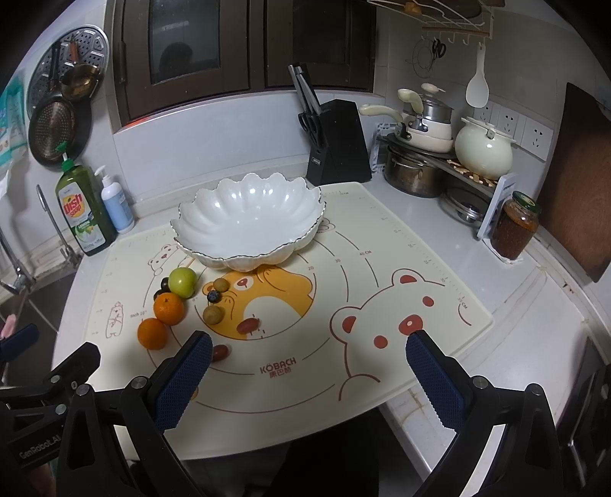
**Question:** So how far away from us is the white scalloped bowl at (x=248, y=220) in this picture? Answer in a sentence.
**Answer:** The camera is 47.9 centimetres from the white scalloped bowl at (x=248, y=220).

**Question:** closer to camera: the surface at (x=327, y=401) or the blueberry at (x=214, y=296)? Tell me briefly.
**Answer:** The surface at (x=327, y=401).

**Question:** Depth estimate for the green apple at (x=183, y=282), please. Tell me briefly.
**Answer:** 31.2 centimetres, roughly.

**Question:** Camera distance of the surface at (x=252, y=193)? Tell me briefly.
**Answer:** Roughly 50.4 centimetres from the viewpoint.

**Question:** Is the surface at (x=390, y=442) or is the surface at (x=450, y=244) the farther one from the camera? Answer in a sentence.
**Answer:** It would be the surface at (x=450, y=244).

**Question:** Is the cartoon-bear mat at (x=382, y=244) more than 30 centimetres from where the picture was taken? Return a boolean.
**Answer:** true

